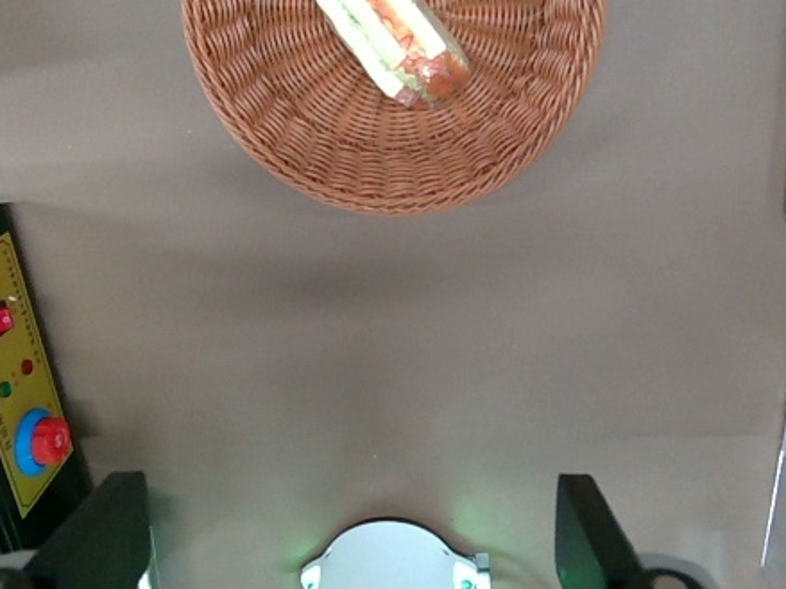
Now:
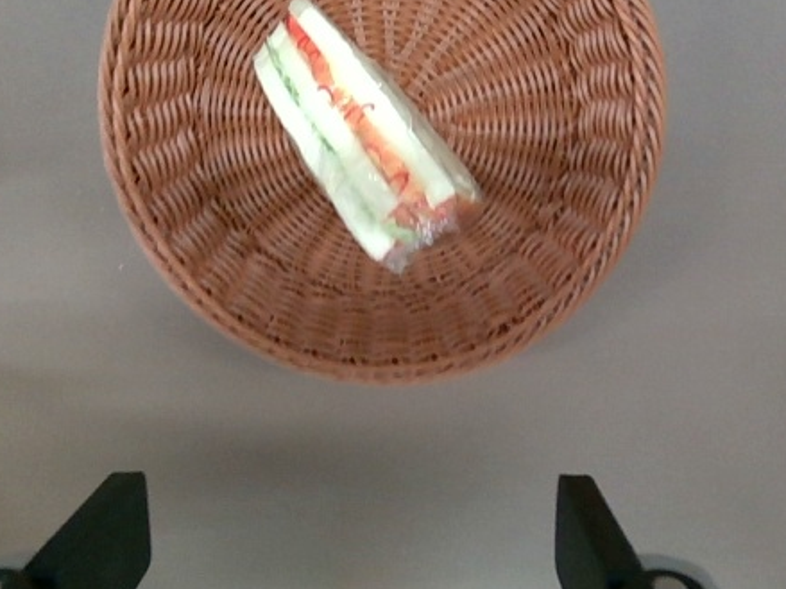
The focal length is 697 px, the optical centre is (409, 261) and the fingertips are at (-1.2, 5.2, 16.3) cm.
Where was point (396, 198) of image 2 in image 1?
[404, 52]
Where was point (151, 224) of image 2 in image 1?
[220, 88]
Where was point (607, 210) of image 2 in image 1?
[563, 76]
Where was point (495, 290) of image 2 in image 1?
[480, 144]
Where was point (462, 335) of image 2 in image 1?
[455, 177]
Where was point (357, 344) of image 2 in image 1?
[374, 184]
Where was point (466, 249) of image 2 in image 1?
[458, 113]
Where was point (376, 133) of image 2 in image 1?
[390, 8]
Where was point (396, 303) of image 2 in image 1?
[404, 156]
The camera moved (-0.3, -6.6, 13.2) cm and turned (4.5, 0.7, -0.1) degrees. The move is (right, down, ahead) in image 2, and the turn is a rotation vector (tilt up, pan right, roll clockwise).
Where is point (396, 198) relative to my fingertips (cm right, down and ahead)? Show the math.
Same point in image 1: (404, 52)
Lens distortion: small
Corrected for the turn = (404, 52) rotated by (-4.5, -0.7, 0.1) degrees = (396, 110)
Parallax in y = 110 - 198 = -88 px
Pixels from centre = 110 - 261 = -151 px
Depth = (focal length * move down - pixels from centre * move ahead) / parallax = (697 * (-6.6) - (-151) * 13.2) / (-88) = (-4600.2 - (-1993.2)) / (-88) = -2607 / (-88) = 29.6 cm
Right of the camera = (x - centre x) * depth / focal length = (396 - 409) * 29.6 / 697 = -0.6 cm
Down from the camera = (y - centre y) * depth / focal length = (198 - 261) * 29.6 / 697 = -2.7 cm
Offset = (right, down, depth) - fingertips = (-0.6, -2.7, 29.6) - (-1.2, 5.2, 16.3) = (0.6, -7.9, 13.3) cm
If I closed now, would that point be between the fingertips? no
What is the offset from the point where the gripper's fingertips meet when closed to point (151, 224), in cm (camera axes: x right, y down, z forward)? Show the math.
Same point in image 1: (220, 88)
Lens distortion: small
Corrected for the turn = (220, 88) rotated by (-4.5, -0.7, 0.1) degrees = (214, 144)
Parallax in y = 144 - 224 = -80 px
Pixels from centre = 144 - 261 = -117 px
Depth = (focal length * move down - pixels from centre * move ahead) / parallax = (697 * (-6.6) - (-117) * 13.2) / (-80) = (-4600.2 - (-1544.4)) / (-80) = -3055.8 / (-80) = 38.2 cm
Right of the camera = (x - centre x) * depth / focal length = (151 - 409) * 38.2 / 697 = -14.1 cm
Down from the camera = (y - centre y) * depth / focal length = (224 - 261) * 38.2 / 697 = -2.0 cm
Offset = (right, down, depth) - fingertips = (-14.1, -2.0, 38.2) - (-1.2, 5.2, 16.3) = (-12.9, -7.2, 21.9) cm
If I closed now, would that point be between the fingertips? no
